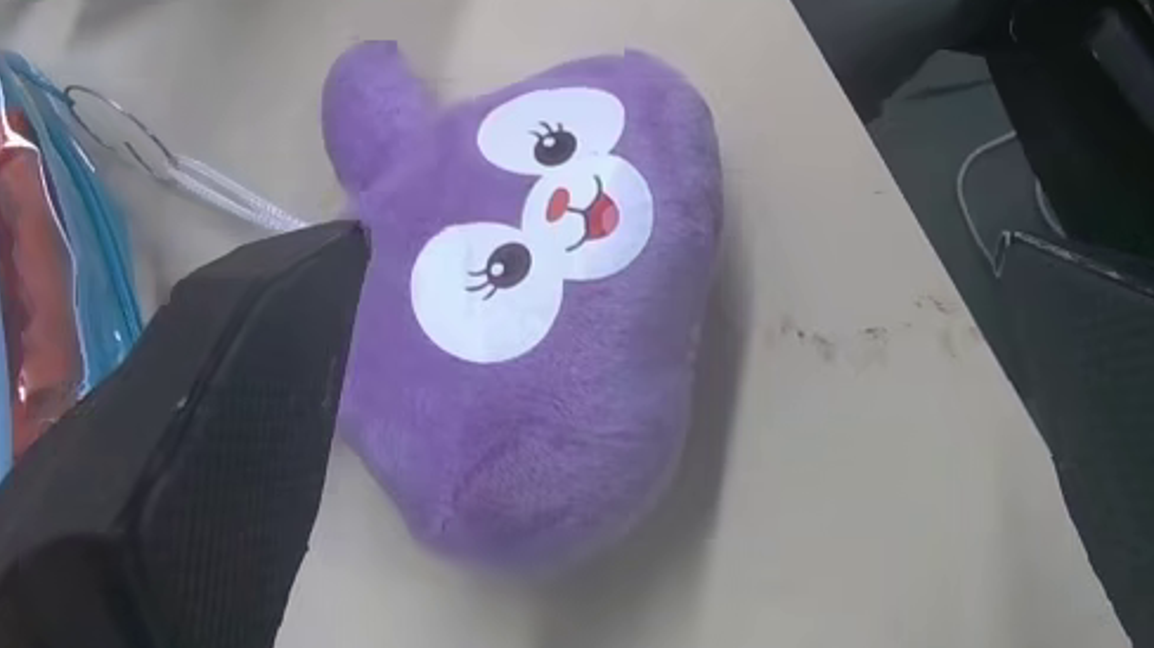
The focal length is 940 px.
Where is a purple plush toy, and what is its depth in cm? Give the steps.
Location: (542, 214)
Endpoints: (522, 83), (522, 568)
Apparent size = 568 − 83 = 485 px
True size ≈ 9.0 cm
Distance = focal length × true size / apparent size = 940 × 9.0 / 485 = 17.4 cm
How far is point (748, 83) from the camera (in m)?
0.21
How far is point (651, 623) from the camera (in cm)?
15.2
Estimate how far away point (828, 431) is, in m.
0.17
